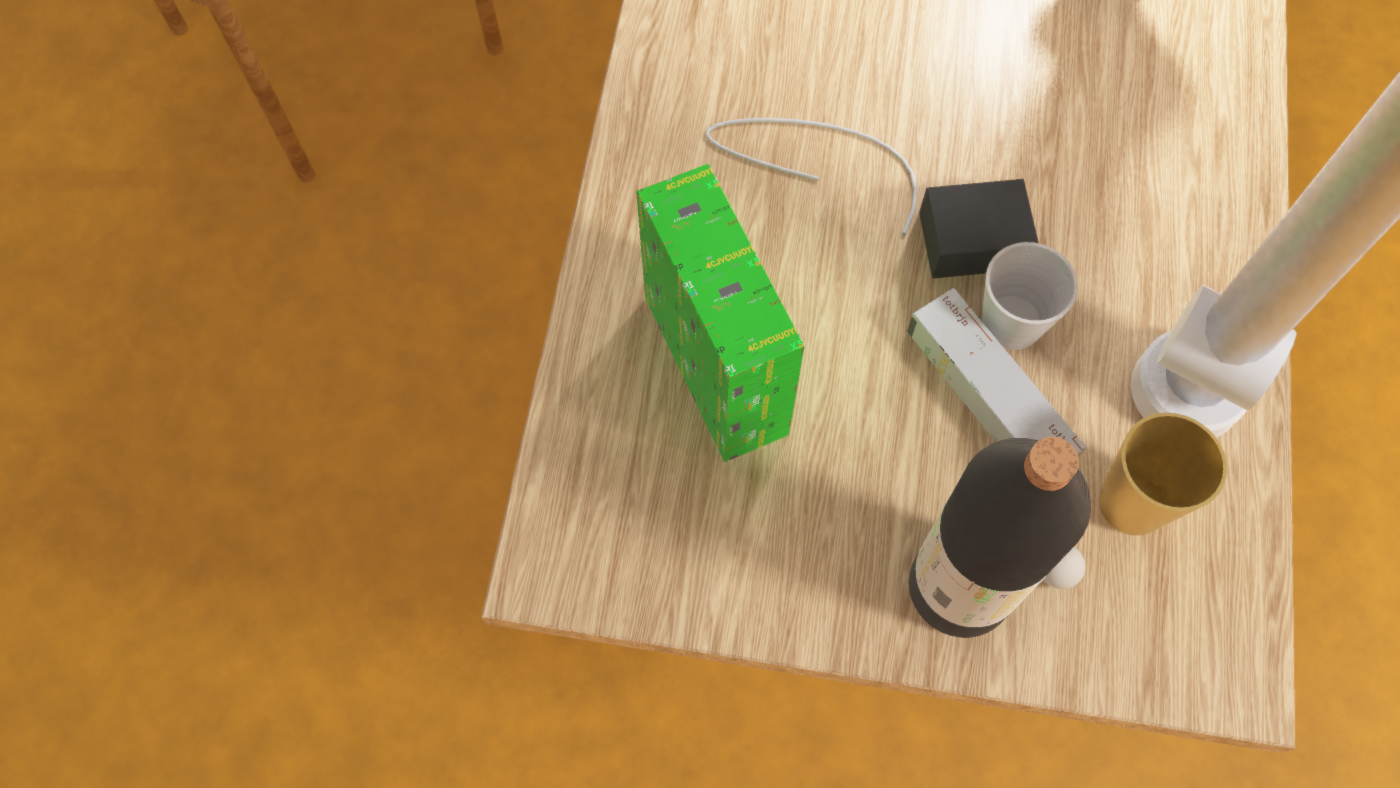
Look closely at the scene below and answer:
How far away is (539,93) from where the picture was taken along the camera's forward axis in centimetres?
216.5

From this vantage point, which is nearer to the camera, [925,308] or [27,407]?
[925,308]

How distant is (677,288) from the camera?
1018mm

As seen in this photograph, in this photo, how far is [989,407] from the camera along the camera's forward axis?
43.82 inches

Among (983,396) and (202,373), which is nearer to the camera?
(983,396)

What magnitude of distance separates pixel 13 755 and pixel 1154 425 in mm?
1537

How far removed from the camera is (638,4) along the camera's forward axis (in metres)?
1.322

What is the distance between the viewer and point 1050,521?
2.747 ft

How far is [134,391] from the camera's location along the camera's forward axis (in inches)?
77.15

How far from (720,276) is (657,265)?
3.46 inches

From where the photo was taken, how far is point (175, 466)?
1.914 meters

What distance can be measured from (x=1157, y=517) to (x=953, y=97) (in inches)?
18.59

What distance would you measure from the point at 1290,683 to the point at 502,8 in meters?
1.683

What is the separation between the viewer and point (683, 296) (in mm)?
1007

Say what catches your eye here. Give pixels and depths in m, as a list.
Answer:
- cup (1027,293): 1.181 m

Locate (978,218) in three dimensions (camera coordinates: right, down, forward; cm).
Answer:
(25.0, -15.8, 117.5)

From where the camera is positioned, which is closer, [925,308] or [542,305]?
[925,308]

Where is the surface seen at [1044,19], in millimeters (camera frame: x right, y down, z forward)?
(346, -376, 1315)
